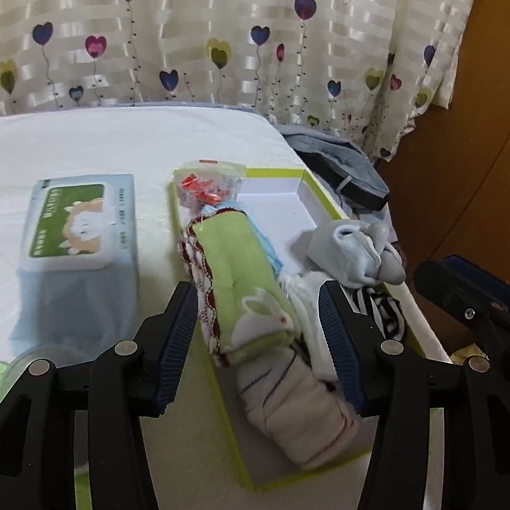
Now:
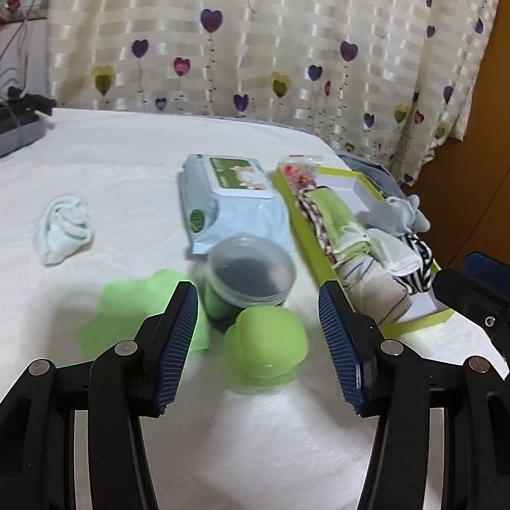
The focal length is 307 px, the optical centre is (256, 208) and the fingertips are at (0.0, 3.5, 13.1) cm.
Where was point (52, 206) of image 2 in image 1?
out of view
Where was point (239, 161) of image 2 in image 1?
[89, 189]
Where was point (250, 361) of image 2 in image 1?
out of view
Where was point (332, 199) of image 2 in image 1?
[239, 235]
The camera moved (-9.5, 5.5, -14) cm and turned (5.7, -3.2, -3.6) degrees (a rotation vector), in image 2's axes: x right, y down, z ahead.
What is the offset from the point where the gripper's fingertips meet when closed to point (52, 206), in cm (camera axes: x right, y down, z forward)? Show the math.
Match in image 1: out of view, so can't triangulate
Depth: about 23.6 cm
Right of the camera: about -18.6 cm
Down from the camera: about -0.3 cm
Offset = (right, down, depth) - fingertips = (-18.6, -0.3, 23.6) - (0.0, 3.5, 13.1) = (-18.6, -3.8, 10.5) cm
Would the fingertips close on that exact spot? no
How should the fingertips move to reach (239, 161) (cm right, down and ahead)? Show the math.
Match in image 1: (89, 189)
Lens distortion: too large to triangulate
Depth: about 35.8 cm
Right of the camera = (x - centre x) * depth / focal length = (239 - 256) * 35.8 / 307 = -2.0 cm
Down from the camera = (y - centre y) * depth / focal length = (161 - 208) * 35.8 / 307 = -5.5 cm
Offset = (right, down, depth) - fingertips = (-2.0, -5.5, 35.8) - (0.0, 3.5, 13.1) = (-2.0, -9.0, 22.7) cm
Would the fingertips close on that exact spot? no
